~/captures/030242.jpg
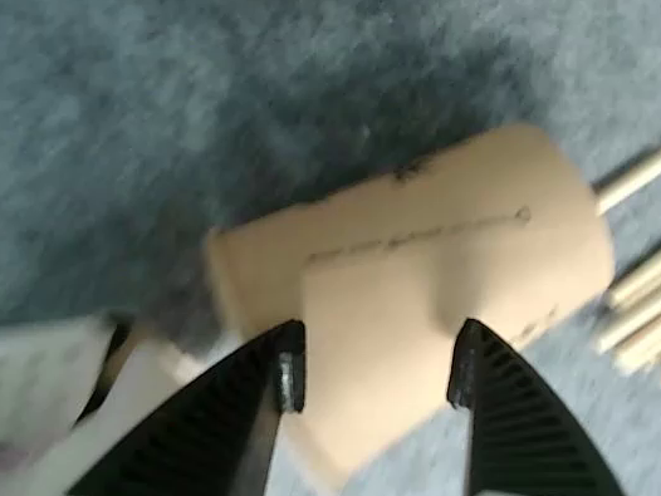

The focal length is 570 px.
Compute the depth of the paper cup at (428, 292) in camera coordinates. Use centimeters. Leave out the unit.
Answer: 13.9
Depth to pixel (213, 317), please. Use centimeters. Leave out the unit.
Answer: 18.1
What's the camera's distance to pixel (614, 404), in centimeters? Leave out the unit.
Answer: 20.7
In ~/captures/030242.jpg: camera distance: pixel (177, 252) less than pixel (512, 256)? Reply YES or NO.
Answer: NO
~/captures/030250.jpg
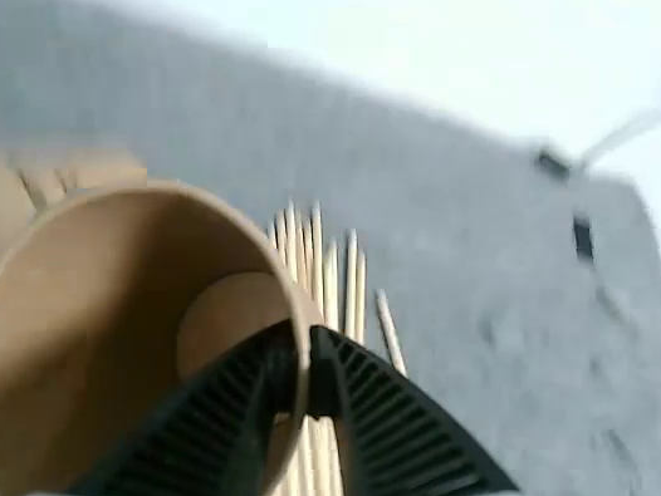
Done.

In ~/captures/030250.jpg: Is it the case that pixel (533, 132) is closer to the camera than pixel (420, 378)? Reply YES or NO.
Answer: NO
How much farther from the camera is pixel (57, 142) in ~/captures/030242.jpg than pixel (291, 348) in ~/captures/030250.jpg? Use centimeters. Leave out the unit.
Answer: 4.3
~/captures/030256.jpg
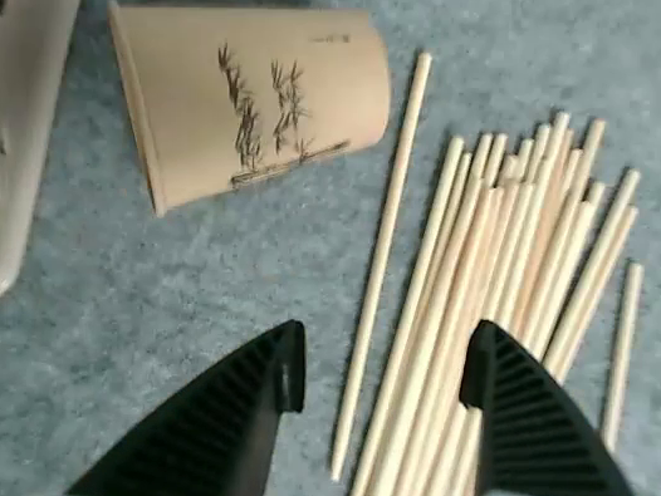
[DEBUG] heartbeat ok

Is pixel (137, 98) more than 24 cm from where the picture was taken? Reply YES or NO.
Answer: NO
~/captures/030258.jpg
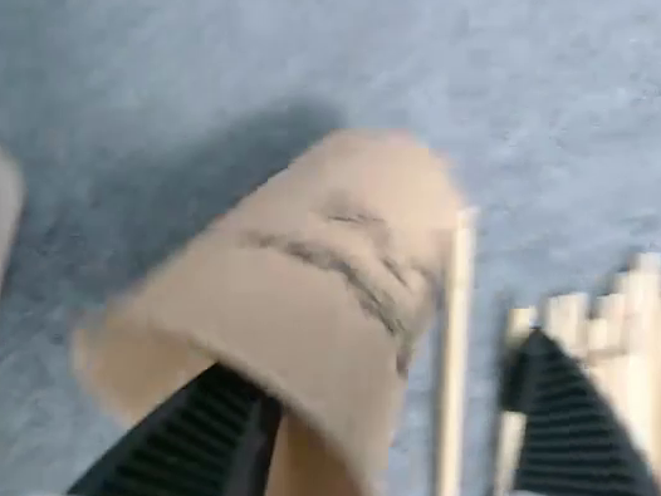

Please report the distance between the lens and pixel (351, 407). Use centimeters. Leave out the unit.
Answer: 11.2
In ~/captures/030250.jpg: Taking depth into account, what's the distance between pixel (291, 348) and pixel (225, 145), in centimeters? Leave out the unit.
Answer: 29.0
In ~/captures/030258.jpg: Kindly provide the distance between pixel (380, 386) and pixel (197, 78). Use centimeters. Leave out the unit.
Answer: 13.4
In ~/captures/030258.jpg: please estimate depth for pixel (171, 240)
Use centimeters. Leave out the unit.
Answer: 18.7
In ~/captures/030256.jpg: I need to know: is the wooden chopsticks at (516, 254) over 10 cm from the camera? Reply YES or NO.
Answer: YES
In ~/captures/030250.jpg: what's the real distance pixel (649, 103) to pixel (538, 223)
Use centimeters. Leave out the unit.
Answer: 18.7
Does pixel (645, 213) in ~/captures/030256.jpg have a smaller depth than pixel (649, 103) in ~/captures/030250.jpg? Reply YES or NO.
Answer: YES
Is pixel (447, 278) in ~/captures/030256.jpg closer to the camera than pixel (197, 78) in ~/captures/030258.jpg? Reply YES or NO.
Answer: NO
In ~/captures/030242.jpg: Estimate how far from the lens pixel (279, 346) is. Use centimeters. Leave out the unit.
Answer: 11.8
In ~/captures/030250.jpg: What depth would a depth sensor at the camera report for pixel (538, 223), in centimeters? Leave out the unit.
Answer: 48.3
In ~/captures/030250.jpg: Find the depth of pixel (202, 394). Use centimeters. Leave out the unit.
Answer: 10.1
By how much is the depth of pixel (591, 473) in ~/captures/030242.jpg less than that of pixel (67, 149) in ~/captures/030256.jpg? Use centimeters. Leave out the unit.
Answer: 14.2
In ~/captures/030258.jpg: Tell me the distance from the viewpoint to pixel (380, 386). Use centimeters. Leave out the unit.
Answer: 12.1
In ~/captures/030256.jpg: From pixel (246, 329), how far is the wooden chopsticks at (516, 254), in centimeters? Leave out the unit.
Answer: 12.4
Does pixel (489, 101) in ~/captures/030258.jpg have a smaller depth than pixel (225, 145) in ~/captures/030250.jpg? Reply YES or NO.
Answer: YES
